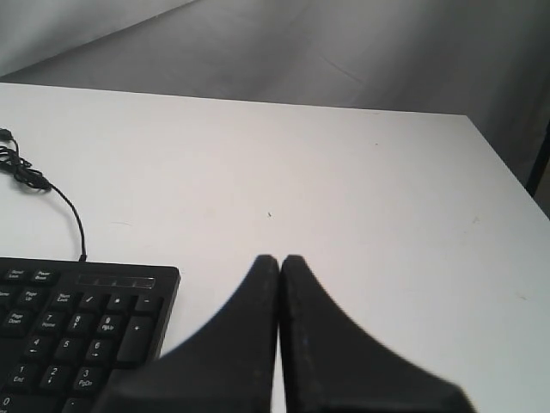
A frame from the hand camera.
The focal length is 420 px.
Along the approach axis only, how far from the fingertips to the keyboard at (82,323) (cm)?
13.8 cm
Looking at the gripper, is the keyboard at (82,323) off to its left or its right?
left
